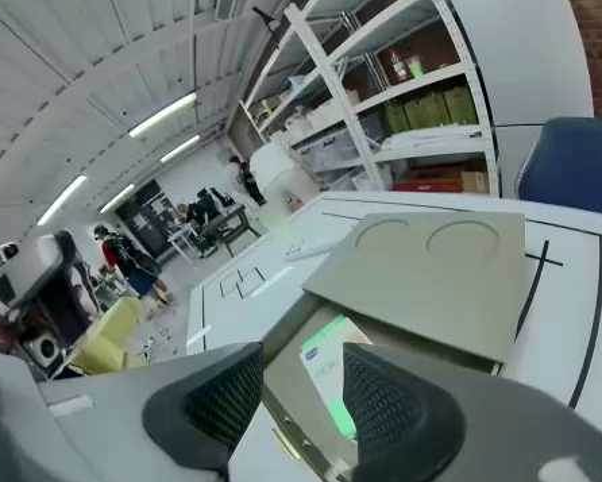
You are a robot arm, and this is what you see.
The photo places the surface at (292, 390) at a depth of 7.9 inches.
Comparing how far the surface at (265, 127) and the surface at (309, 305) are from the camera, the nearer is the surface at (309, 305).
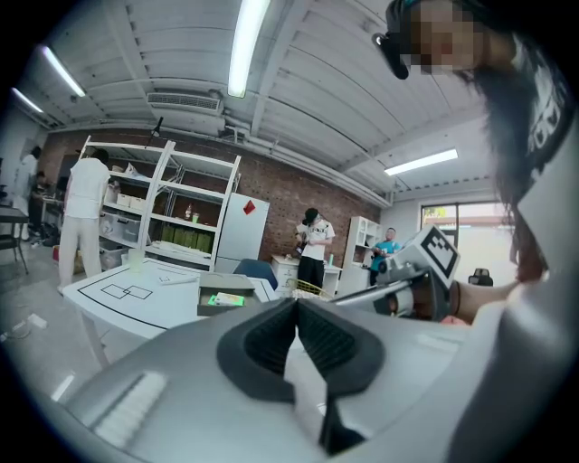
The photo places the surface at (278, 316) at a depth of 3.0 inches.
Comparing how far the surface at (382, 274) and the surface at (354, 210) are from the camera, the nearer is the surface at (382, 274).
